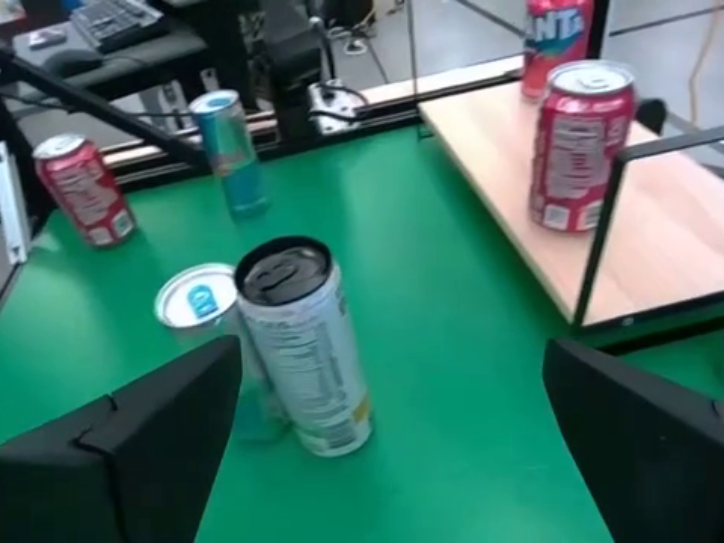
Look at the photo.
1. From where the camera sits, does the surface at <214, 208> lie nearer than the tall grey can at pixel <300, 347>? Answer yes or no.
No
